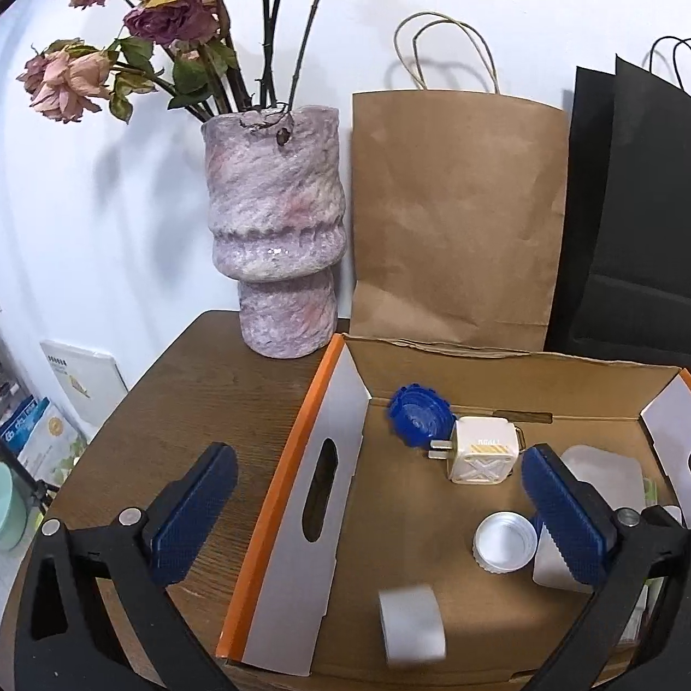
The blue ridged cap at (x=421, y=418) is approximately 1.8 inches in width.
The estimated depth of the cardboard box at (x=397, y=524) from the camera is 7.6 inches.
